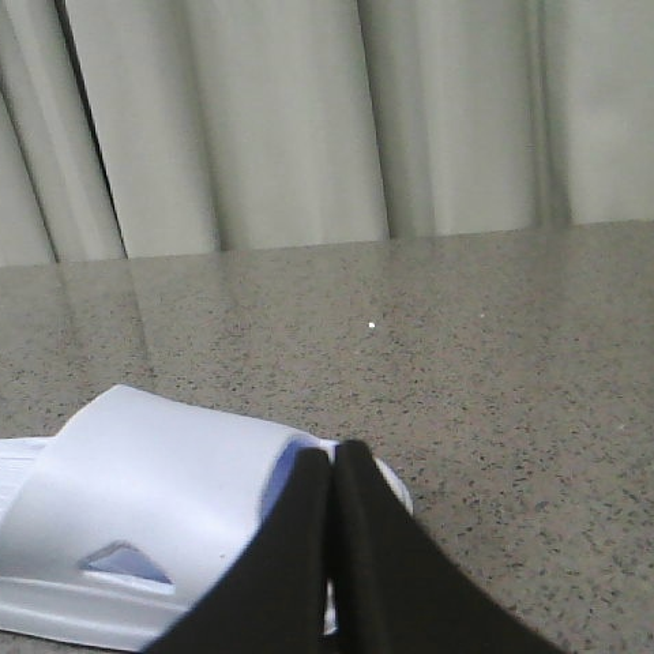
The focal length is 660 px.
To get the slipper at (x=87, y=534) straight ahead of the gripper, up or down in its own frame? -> Down.
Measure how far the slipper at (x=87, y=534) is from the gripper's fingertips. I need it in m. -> About 0.132 m.
